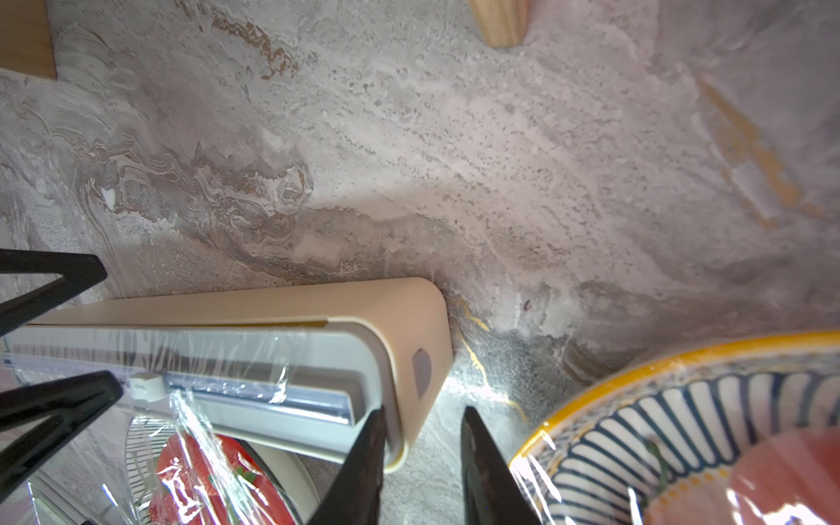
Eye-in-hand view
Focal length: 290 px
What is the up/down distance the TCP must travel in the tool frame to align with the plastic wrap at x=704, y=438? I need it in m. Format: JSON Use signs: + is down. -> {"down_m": 0.014}
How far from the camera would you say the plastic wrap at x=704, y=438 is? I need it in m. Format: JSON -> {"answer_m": 0.106}
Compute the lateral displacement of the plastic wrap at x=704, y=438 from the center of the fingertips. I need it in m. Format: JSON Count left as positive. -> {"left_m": -0.102}
